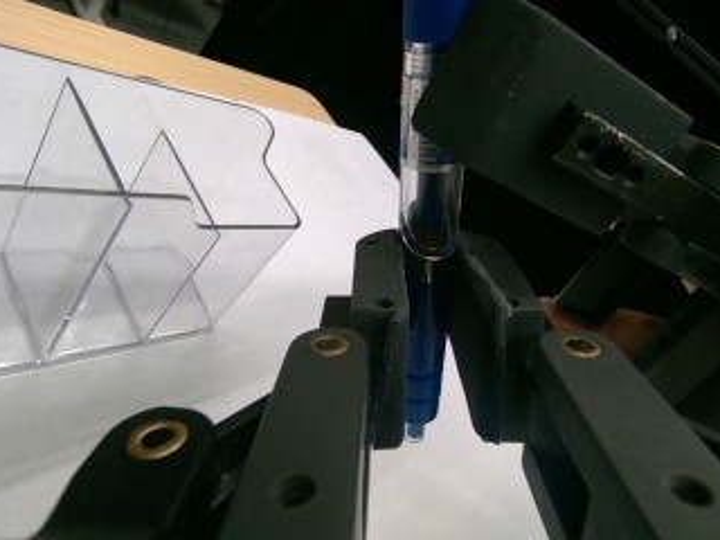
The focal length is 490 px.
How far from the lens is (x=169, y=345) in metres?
0.25

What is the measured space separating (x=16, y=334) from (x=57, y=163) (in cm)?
6.3

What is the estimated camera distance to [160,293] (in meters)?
0.20

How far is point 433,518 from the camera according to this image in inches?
10.86

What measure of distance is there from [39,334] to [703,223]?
8.27 inches

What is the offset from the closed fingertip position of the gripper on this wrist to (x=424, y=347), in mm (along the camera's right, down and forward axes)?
(-4, 14, -8)

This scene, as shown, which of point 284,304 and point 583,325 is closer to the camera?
point 583,325

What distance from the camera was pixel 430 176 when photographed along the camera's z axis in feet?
0.27

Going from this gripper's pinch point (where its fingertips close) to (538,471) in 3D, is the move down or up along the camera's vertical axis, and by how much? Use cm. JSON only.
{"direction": "down", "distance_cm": 2.9}

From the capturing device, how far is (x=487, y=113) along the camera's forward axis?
0.07 meters

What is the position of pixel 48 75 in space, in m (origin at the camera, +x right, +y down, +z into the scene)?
(-0.104, -0.065, 0.170)

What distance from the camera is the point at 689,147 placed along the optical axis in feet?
0.26

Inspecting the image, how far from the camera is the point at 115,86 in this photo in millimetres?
187

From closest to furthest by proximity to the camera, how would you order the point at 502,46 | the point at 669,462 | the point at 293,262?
the point at 669,462 < the point at 502,46 < the point at 293,262

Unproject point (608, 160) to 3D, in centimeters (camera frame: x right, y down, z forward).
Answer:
(3.9, -1.7, 7.5)

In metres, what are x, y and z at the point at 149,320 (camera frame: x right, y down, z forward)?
(-0.092, 0.022, 0.221)

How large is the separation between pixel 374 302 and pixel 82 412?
173 millimetres

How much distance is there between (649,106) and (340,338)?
0.197 feet

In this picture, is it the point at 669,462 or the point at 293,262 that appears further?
the point at 293,262

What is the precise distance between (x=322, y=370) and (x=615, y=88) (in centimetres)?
6.0

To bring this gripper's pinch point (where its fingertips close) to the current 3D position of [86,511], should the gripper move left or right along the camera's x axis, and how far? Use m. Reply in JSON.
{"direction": "left", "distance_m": 0.044}

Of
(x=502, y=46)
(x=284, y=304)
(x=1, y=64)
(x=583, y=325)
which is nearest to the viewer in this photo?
(x=502, y=46)

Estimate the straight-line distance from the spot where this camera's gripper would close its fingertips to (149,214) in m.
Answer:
0.10

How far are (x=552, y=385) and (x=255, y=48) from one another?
1.36 m

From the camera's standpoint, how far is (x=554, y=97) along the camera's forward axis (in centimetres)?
7.1

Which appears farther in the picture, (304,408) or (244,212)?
(244,212)

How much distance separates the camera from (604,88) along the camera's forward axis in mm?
71
